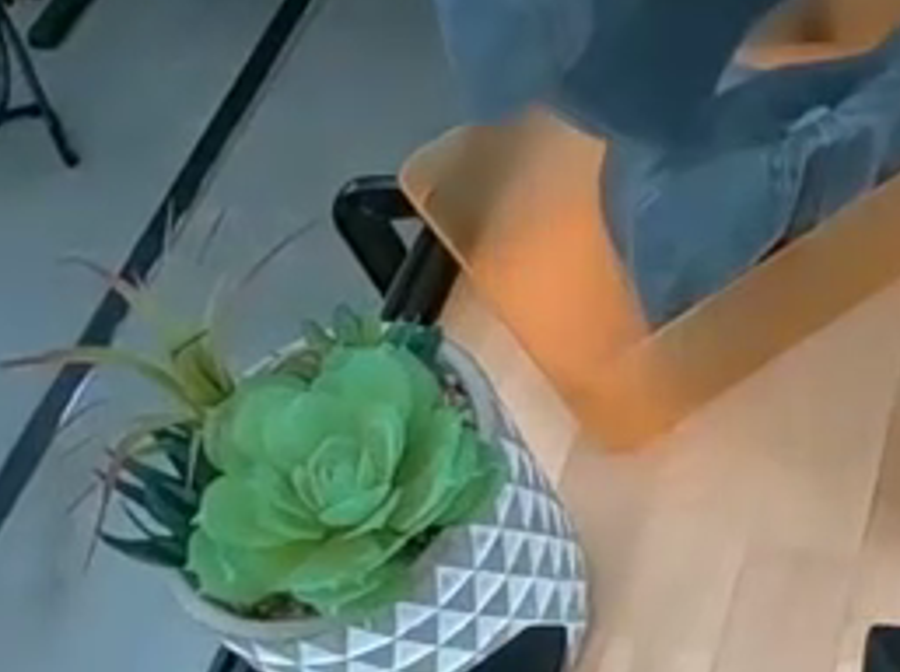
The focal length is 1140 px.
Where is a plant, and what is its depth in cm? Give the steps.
Position in the image: (292, 481)
Opposite edges: (103, 477), (498, 455)
Size in the image = √((498 - 103)² + (477 - 455)²) = 396 px
Actual size ≈ 12.8 cm
Depth = focal length · actual size / size in the image = 1140 · 12.8 / 396 = 36.8 cm
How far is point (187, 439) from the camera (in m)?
0.37
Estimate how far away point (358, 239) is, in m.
0.65
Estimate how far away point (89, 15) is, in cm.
261.3
